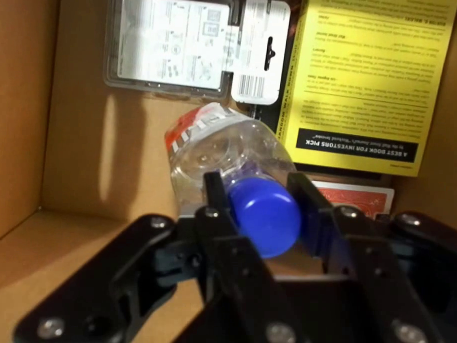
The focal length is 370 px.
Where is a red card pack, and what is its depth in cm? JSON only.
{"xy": [363, 198], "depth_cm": 39.4}
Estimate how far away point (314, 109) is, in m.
0.35
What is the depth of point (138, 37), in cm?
35.4
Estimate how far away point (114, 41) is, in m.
0.35
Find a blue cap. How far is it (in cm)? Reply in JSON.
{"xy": [267, 221], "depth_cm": 15.3}
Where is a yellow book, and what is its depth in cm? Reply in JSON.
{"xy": [370, 72], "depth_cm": 34.9}
